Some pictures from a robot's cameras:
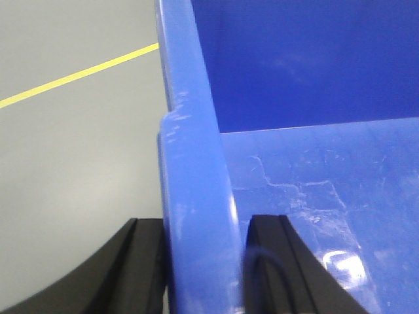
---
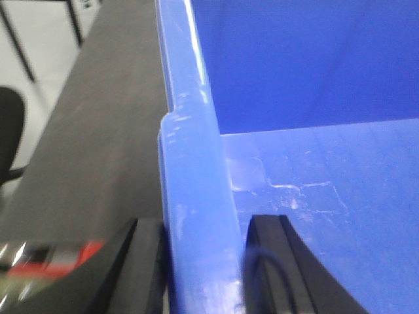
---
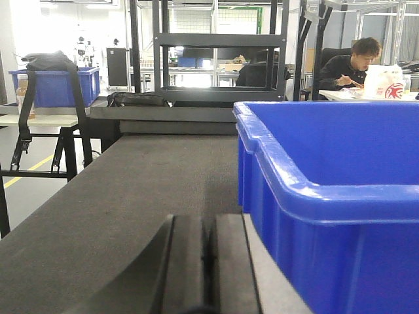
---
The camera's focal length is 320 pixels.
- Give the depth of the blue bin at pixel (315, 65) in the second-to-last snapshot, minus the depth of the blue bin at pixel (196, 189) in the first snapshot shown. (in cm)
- 16.7 centimeters.
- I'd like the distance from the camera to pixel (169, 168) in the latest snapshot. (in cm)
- 76.8 centimeters.
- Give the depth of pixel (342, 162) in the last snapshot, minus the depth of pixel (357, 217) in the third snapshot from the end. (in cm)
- 23.9 centimeters.
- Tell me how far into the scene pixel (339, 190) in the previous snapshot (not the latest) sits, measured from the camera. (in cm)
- 30.4 centimeters.
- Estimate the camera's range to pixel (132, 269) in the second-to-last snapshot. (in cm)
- 8.0 centimeters.
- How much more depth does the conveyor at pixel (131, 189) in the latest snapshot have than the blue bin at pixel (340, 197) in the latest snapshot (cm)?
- 45.8 centimeters.
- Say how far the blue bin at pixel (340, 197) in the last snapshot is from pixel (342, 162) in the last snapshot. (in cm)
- 37.5 centimeters.
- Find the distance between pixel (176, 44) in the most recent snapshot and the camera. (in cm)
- 158.1 centimeters.
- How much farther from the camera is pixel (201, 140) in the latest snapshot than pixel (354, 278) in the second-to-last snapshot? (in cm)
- 77.0 centimeters.
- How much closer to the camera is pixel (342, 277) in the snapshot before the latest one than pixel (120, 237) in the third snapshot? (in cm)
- 21.3 centimeters.
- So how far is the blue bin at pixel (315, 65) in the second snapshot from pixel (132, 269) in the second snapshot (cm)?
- 23.8 centimeters.
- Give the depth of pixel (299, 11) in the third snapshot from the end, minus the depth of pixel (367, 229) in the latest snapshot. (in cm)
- 3.7 centimeters.
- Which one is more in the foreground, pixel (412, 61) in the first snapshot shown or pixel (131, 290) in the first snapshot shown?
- Pixel (131, 290) in the first snapshot shown.
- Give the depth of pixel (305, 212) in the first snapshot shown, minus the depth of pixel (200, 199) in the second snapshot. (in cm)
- 18.6 centimeters.
